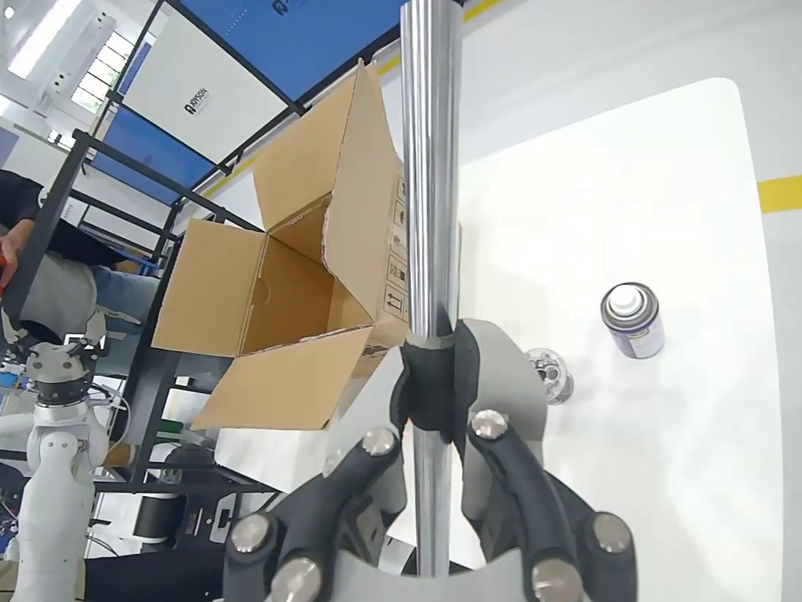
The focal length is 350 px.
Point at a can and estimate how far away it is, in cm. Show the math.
Location: (632, 320)
Opposite edges: (606, 326), (660, 316)
Span in pixels = √((660 − 606)² + (326 − 316)²) = 55 px
Actual span ≈ 4.3 cm
Distance = focal length × actual span / span in pixels = 350 × 4.3 / 55 = 27.4 cm
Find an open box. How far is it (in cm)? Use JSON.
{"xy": [295, 290], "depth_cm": 63.4}
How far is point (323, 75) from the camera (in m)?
2.463
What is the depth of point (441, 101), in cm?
9.3
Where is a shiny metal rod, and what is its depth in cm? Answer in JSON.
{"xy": [429, 164], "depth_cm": 9.9}
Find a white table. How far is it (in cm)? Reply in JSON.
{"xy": [644, 187], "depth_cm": 40.4}
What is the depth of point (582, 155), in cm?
46.4
